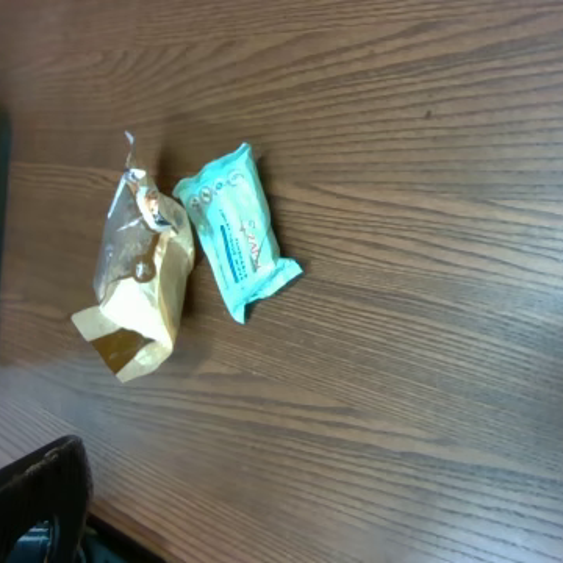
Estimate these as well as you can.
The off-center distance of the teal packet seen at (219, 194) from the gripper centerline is 9.2 centimetres left.
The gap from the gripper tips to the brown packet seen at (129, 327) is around 36.5 centimetres.
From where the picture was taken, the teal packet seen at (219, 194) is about 40.7 centimetres away.
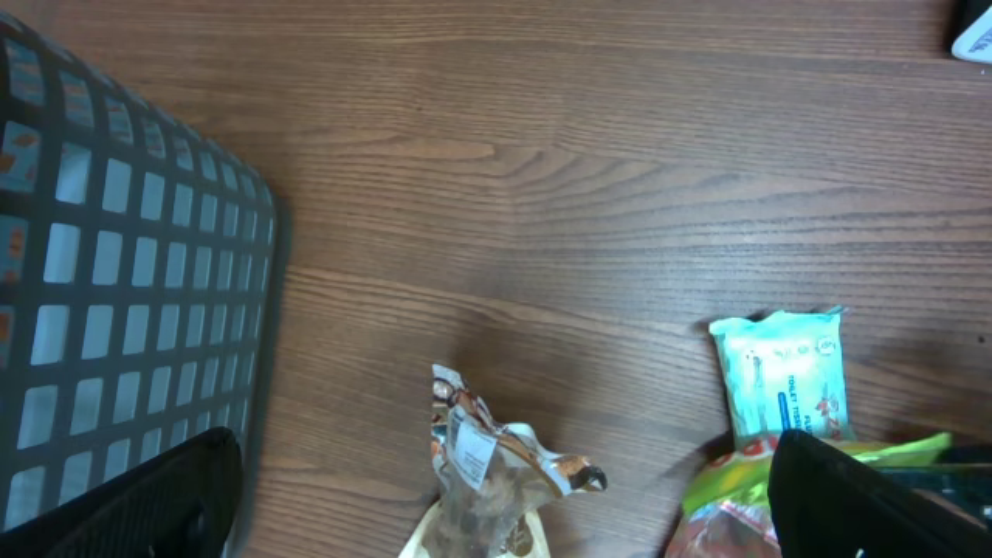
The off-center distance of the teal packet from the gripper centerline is 18.3 centimetres right.
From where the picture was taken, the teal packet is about 32.4 centimetres away.
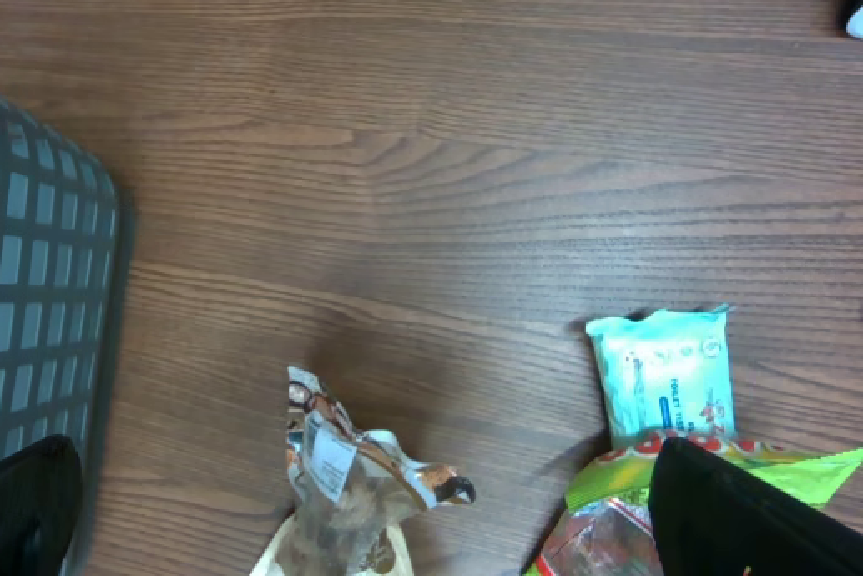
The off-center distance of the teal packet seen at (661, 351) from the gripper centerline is 18.3 centimetres right.
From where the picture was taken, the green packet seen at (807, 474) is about 26.5 centimetres away.
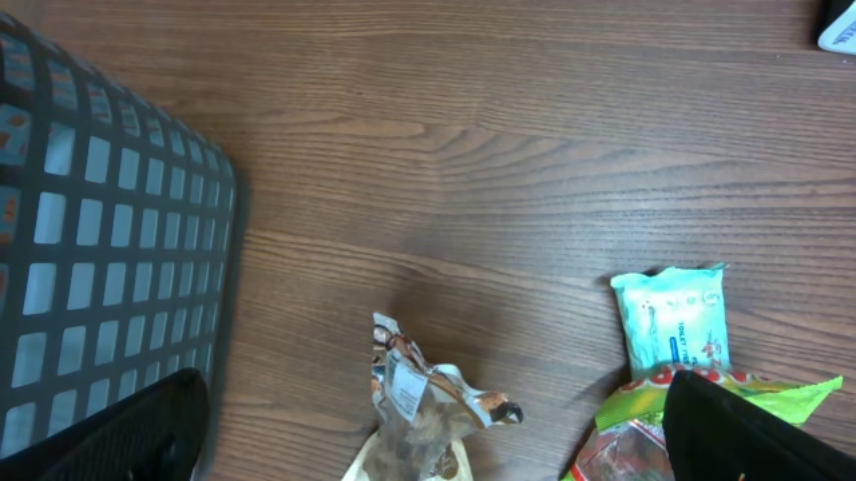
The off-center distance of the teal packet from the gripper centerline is 18.1 centimetres right.
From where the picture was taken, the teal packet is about 32.4 centimetres away.
